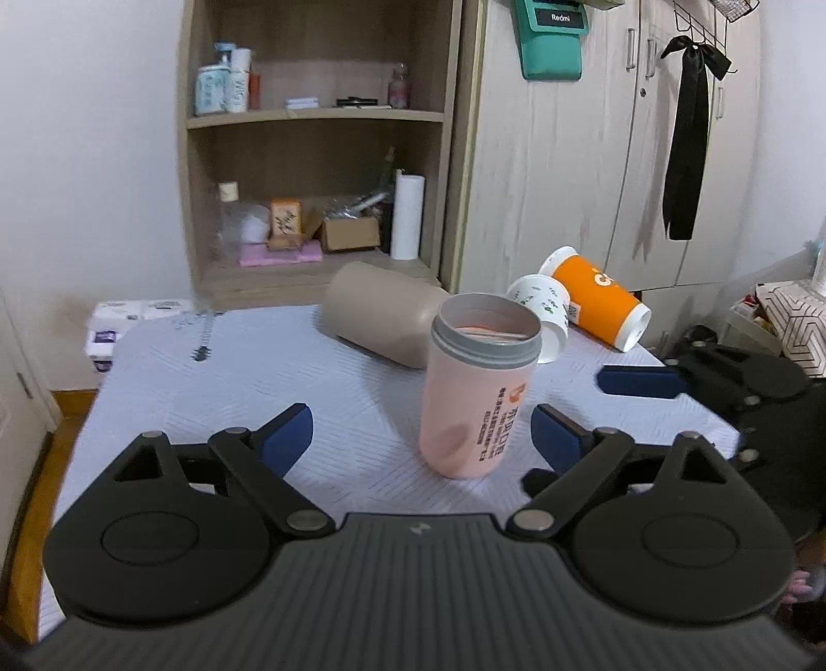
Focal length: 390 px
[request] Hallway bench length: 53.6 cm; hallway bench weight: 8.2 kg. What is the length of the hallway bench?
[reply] The hallway bench is 53.6 cm long.
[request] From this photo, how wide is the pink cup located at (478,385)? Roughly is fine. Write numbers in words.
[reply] Fifty-seven millimetres
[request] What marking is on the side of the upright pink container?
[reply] It has lines of dark printed text and a small orange logo.
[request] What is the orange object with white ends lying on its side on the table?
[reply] A paper cup
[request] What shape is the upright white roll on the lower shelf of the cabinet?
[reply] A cylinder
